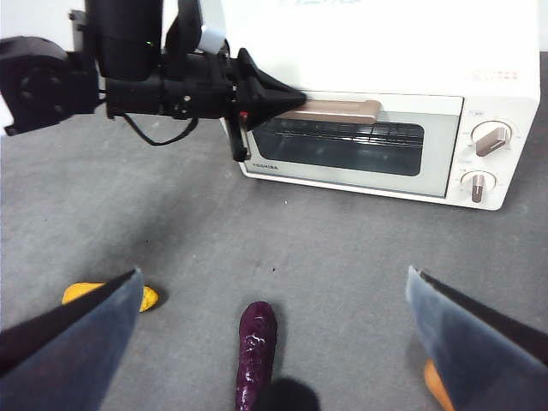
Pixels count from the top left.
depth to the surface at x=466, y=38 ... 41.9 centimetres.
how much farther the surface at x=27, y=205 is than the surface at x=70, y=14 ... 39.2 centimetres.
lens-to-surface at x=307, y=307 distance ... 48.4 centimetres.
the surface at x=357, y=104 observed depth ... 41.4 centimetres.
